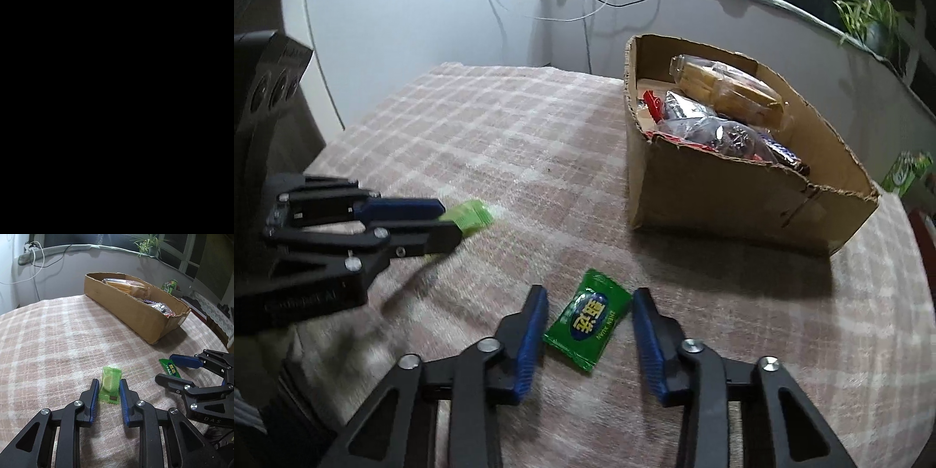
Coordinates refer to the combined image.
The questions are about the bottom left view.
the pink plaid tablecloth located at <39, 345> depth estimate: 5.5 in
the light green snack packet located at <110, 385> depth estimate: 4.6 in
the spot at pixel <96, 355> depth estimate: 5.9 in
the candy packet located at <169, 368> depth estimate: 6.0 in
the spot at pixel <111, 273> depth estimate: 11.4 in
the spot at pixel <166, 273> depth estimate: 26.8 in
